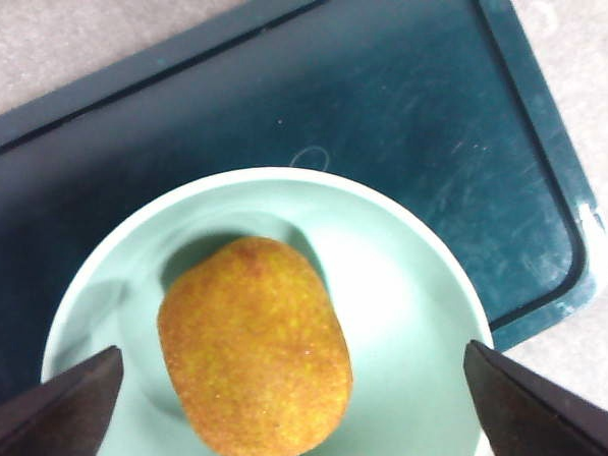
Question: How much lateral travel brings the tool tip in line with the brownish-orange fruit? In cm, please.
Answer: Around 1.3 cm to the left.

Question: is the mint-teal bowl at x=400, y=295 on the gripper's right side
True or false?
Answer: True

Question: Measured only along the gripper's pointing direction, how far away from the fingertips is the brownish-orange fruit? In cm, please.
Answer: 1.2 cm more.

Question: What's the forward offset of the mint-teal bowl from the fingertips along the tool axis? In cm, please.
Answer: Roughly 4.4 cm.

